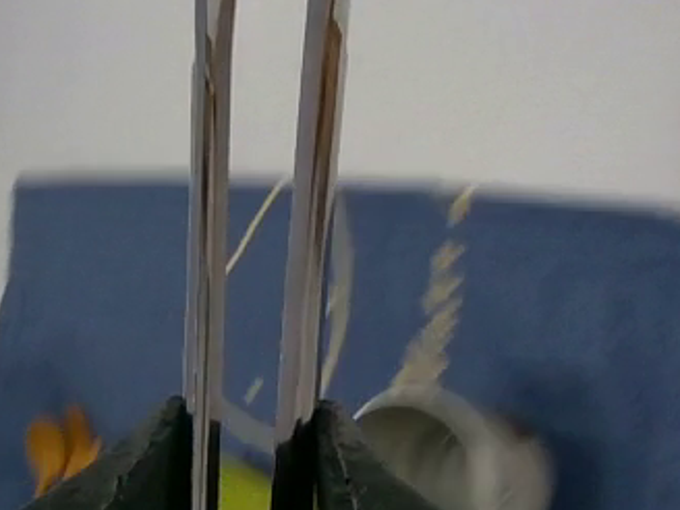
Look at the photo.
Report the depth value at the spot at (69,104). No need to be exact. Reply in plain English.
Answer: It's about 26 inches away.
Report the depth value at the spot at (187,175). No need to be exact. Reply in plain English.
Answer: It's about 22 inches away.
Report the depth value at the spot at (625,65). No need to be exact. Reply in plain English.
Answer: It's about 16 inches away.
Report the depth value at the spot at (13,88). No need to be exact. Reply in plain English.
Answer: It's about 28 inches away.
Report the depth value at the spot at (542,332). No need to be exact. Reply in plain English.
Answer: It's about 15 inches away.
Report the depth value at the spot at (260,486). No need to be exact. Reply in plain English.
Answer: It's about 18 inches away.
